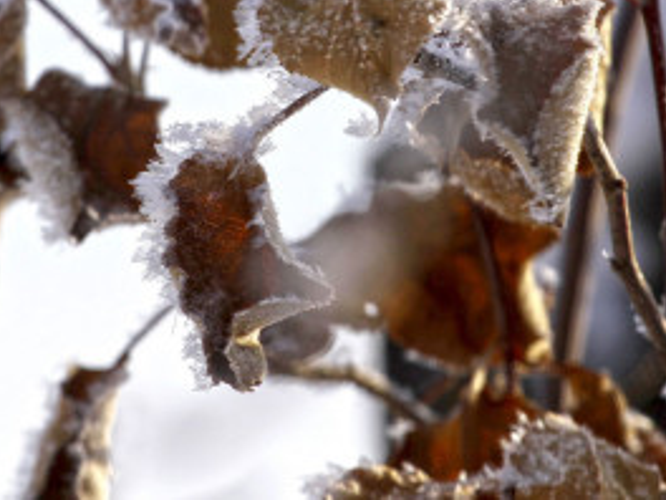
Need the camera-distance difference: the brown twig near x=364, y=385 minus the surface at x=210, y=311. Measure in metres. ~0.170 meters
the camera and the thin twig near x=495, y=294 less than 0.19 meters apart? Yes or no? no
The leaf stem near x=76, y=34 and the surface at x=382, y=6: which of them is farther from the lens? the leaf stem near x=76, y=34
Compute the depth of the surface at x=440, y=281 in camera coordinates. Measure in metres. ~0.476 meters
Quick one: depth of the surface at x=286, y=284? Measure in metres. ~0.346 meters
how far is the thin twig near x=495, y=294 from the leaf stem near x=76, y=34 in real life
Measure in metres. ~0.101 meters
Taking depth into account, what's the distance between the brown twig near x=364, y=385 and the surface at x=440, y=281? Measure in metres. ~0.047 meters
Not the pixel distance, the real one: how far is the surface at x=286, y=284 from the surface at x=382, y=6? Measure in metres. ~0.047 meters
